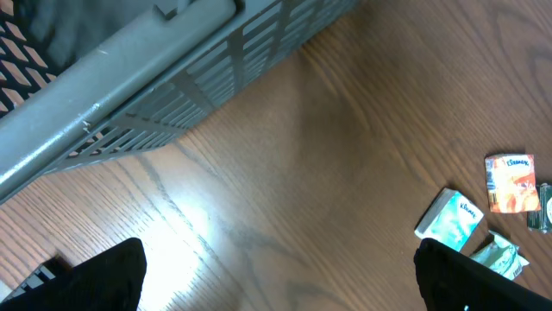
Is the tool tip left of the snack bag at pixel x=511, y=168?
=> Yes
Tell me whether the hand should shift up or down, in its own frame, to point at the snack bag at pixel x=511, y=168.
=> Down
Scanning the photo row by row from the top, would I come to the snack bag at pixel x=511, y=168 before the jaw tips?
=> Yes
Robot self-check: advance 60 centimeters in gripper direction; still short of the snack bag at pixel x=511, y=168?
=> No
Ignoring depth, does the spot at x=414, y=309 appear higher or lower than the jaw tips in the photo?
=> Lower
